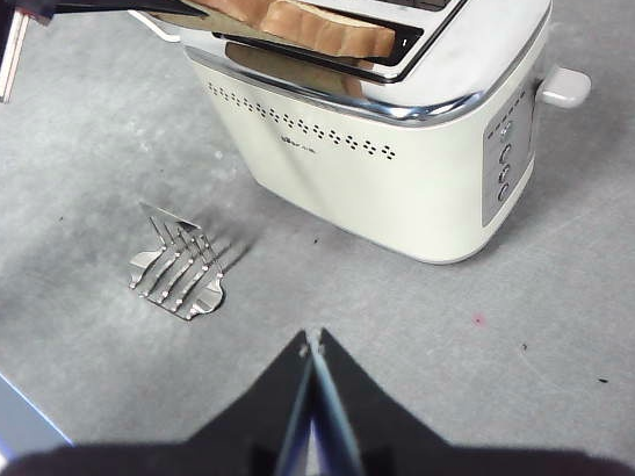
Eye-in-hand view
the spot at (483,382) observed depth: 15.0 in
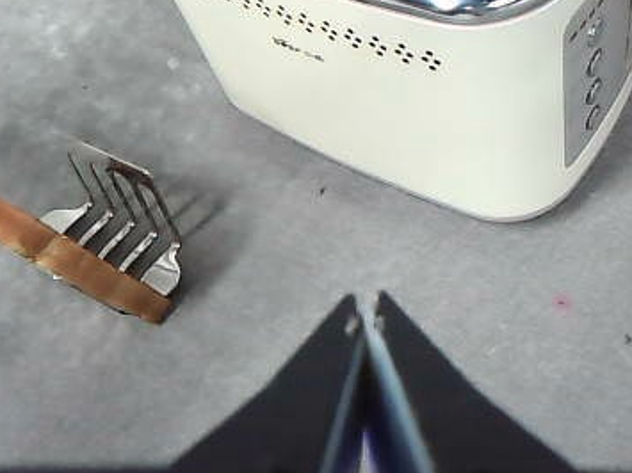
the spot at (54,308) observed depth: 20.1 in
